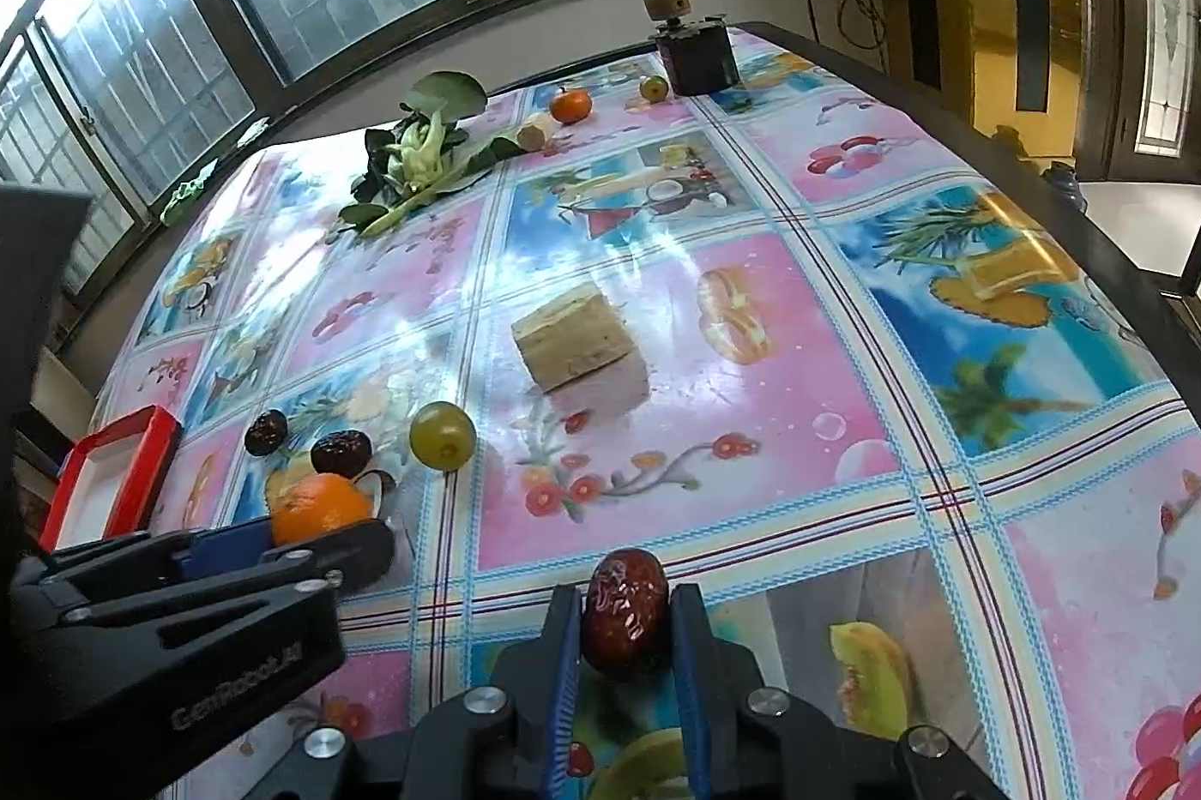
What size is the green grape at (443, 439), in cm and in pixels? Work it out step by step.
Physical span ≈ 2.3 cm
Edges: (443, 401), (443, 470)
Span in the image = 470 - 401 = 69 px
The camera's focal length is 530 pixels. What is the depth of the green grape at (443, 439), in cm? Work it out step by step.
Depth = focal length × physical span / span in the image = 530 × 2.3 / 69 = 17.7 cm
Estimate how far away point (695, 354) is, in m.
0.176
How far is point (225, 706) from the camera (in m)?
0.063
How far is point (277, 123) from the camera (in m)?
0.923
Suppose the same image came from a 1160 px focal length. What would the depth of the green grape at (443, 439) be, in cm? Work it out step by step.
Depth = focal length × physical span / span in the image = 1160 × 2.3 / 69 = 38.7 cm
